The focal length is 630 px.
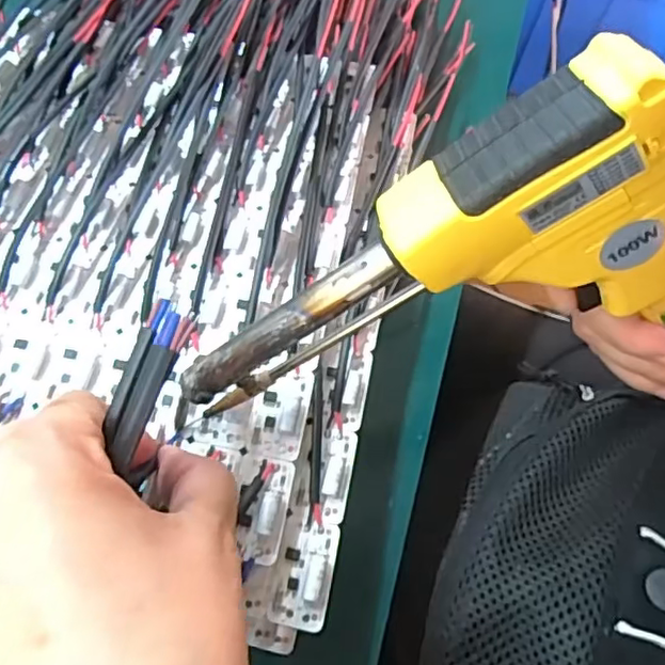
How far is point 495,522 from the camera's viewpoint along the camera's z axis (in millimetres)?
298

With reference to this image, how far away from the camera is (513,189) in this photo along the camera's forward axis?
15.6 cm

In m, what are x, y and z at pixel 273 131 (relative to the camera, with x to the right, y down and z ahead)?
(-0.028, -0.096, 0.291)

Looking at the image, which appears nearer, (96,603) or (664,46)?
(96,603)

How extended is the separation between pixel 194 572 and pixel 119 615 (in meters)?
0.022

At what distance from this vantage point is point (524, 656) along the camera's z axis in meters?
0.276

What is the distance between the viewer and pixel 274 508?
0.221 m

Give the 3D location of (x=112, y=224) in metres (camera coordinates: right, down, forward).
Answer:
(-0.094, -0.047, 0.265)

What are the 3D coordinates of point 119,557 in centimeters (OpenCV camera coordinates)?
(-4.6, 4.7, 14.1)

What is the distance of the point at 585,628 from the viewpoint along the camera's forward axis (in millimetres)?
270

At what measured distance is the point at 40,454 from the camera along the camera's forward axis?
14.5cm

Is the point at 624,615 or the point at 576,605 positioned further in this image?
the point at 576,605

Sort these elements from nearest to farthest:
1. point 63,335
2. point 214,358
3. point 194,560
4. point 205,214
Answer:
point 194,560
point 214,358
point 63,335
point 205,214

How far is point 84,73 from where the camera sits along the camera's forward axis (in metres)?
0.299

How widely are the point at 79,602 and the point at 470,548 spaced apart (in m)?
0.202

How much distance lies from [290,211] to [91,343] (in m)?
0.099

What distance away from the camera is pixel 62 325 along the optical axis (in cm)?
24.6

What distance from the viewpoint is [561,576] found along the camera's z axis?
0.280m

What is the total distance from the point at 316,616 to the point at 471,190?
0.153 metres

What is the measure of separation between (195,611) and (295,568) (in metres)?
0.089

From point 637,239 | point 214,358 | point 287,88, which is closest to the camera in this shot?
point 637,239

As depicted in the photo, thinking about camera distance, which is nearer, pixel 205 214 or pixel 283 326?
pixel 283 326
